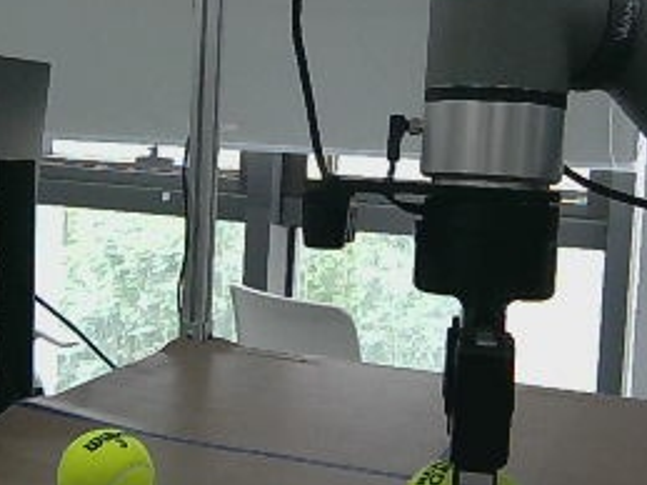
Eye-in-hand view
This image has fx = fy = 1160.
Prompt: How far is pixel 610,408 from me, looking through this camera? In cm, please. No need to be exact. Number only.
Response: 125

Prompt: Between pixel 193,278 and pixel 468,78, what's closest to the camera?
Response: pixel 468,78

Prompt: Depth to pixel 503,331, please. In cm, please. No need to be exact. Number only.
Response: 58

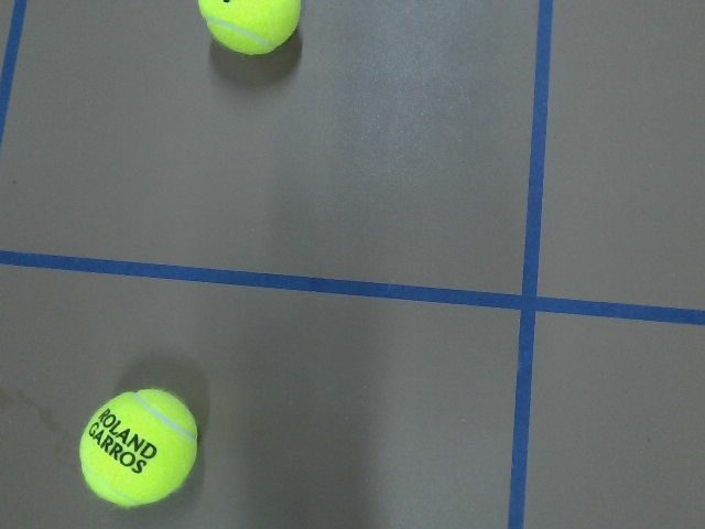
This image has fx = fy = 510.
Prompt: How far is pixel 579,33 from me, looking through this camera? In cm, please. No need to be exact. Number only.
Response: 37

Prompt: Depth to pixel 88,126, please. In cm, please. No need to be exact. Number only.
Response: 38

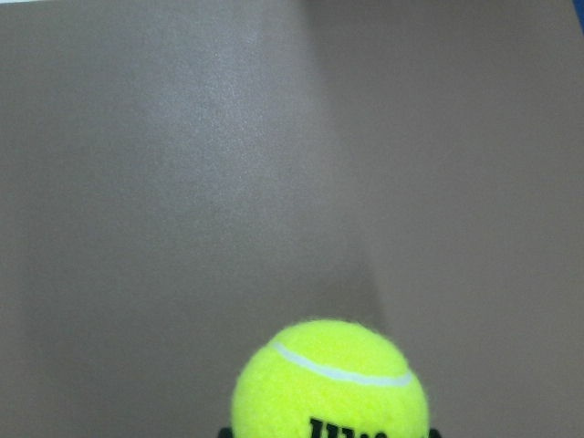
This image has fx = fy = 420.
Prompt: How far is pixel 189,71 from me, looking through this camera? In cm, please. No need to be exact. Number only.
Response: 21

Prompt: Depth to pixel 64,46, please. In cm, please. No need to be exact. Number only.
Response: 21

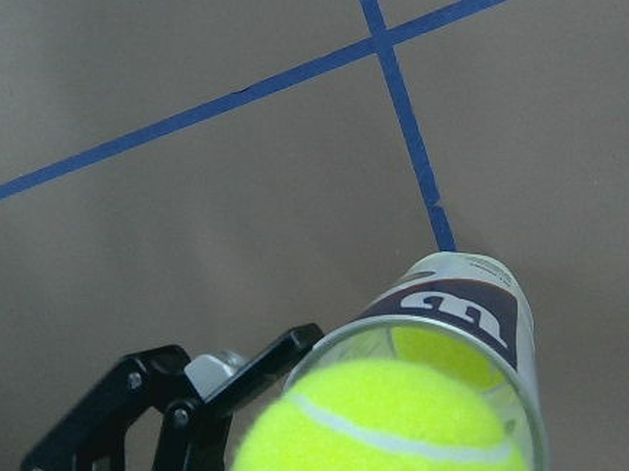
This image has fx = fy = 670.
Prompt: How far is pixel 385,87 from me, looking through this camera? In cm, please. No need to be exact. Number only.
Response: 40

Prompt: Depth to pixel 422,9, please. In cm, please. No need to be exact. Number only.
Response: 39

